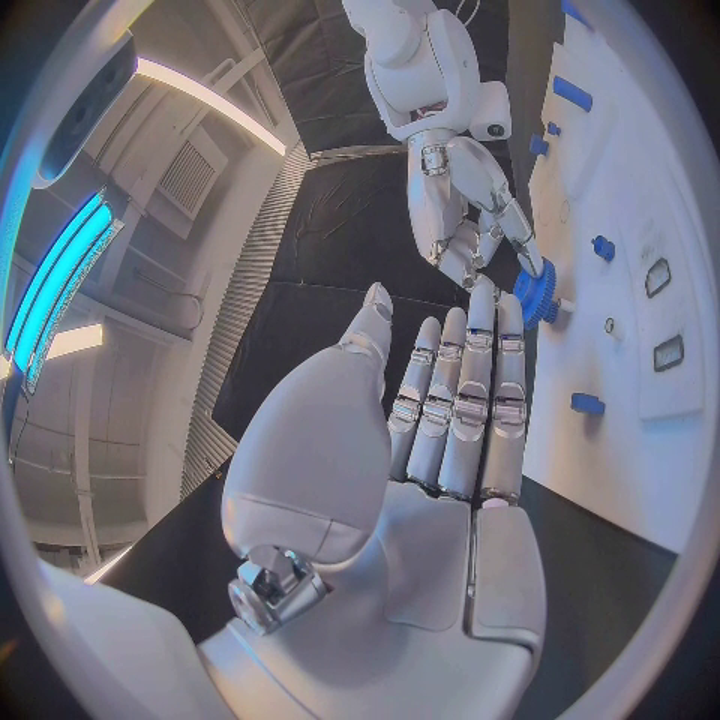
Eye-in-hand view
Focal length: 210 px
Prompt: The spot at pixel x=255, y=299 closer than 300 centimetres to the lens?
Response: Yes

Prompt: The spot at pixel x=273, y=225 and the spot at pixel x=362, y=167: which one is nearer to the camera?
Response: The spot at pixel x=362, y=167

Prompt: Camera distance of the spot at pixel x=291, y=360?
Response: 93.9 centimetres

